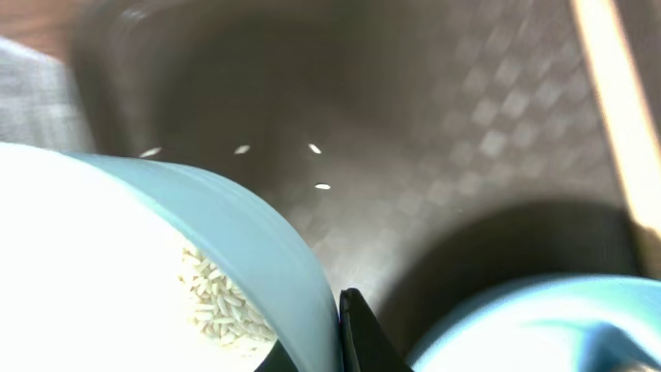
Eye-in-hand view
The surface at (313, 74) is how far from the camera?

Maybe 184 millimeters.

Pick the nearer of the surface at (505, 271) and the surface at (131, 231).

The surface at (131, 231), it seems.

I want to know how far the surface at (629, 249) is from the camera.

It's roughly 181 millimeters from the lens.

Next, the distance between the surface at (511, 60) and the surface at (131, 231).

roughly 194 millimeters

